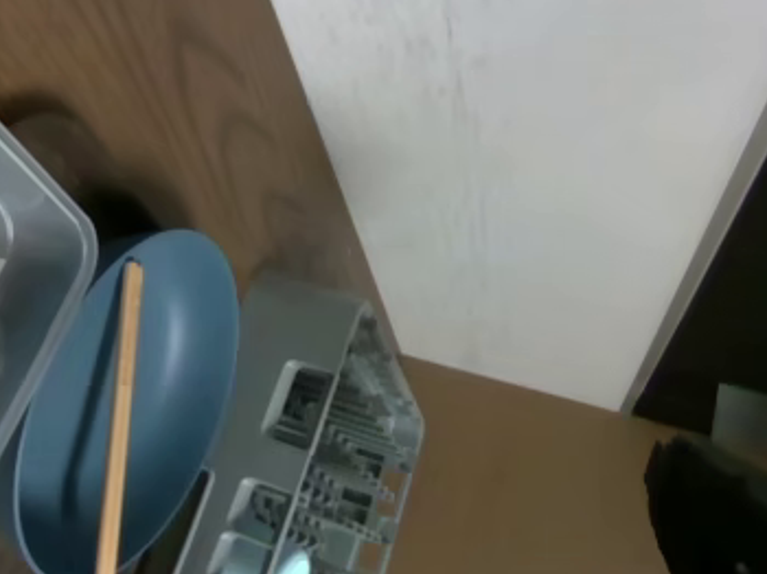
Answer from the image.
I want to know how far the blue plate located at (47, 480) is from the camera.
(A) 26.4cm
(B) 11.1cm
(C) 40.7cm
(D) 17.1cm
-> C
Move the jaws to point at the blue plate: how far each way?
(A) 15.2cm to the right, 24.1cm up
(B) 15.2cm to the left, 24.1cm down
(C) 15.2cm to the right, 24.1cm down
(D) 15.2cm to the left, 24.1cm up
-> B
